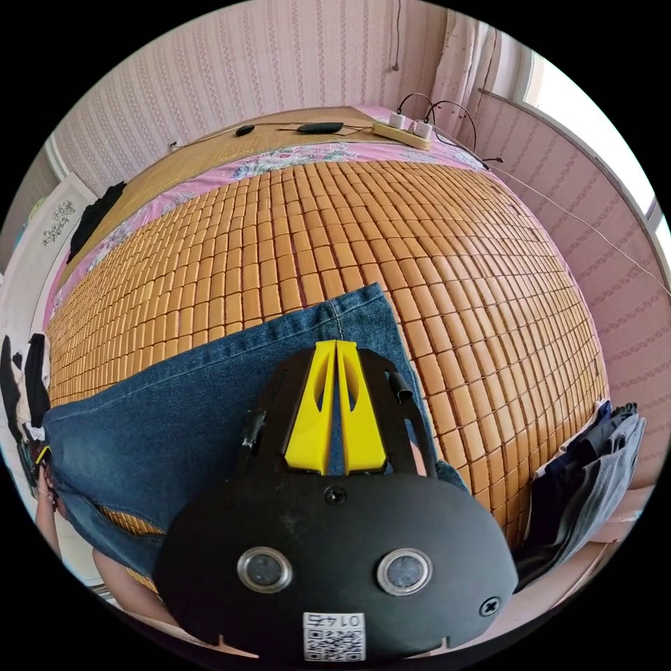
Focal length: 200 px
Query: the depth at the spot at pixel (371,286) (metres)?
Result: 0.212 metres
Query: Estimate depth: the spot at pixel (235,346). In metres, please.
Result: 0.195 metres
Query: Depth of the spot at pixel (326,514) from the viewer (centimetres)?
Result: 4.0 centimetres
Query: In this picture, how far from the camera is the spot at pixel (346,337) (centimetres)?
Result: 19.3 centimetres
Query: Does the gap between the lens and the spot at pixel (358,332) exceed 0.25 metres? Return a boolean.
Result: false
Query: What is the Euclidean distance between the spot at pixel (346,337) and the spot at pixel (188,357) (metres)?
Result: 0.184 metres
